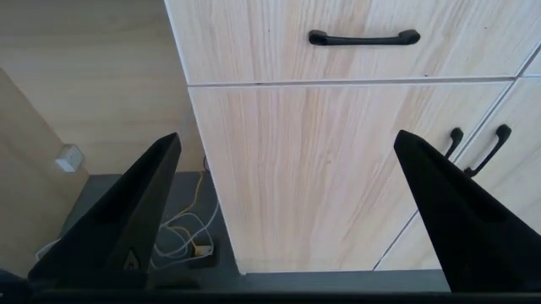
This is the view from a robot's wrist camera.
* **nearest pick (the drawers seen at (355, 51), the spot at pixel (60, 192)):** drawers seen at (355, 51)
